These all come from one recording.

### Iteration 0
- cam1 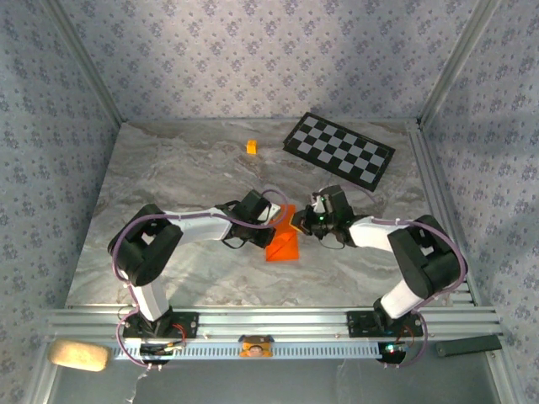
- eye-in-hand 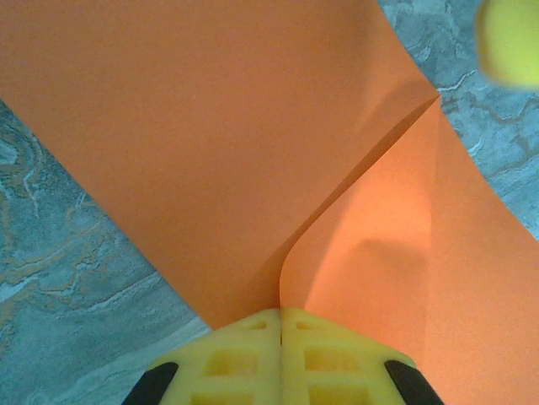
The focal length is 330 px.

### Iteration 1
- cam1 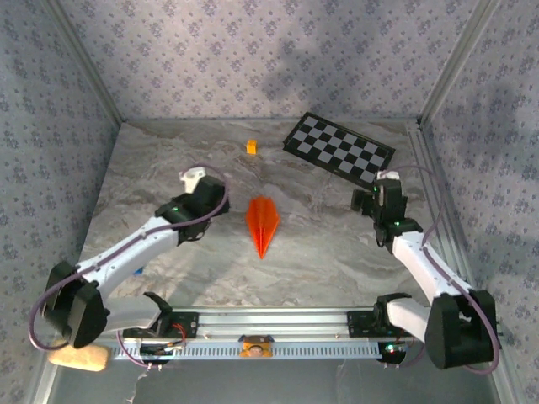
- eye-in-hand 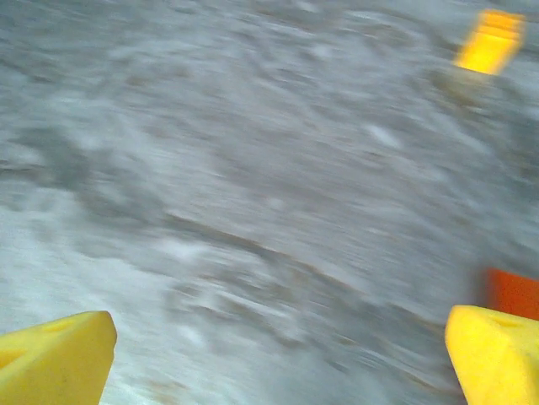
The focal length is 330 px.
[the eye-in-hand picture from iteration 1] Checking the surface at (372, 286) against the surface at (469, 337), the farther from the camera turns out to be the surface at (372, 286).
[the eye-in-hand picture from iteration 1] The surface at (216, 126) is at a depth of 30.0 centimetres.
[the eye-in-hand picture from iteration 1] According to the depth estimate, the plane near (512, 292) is 23.9 centimetres from the camera.
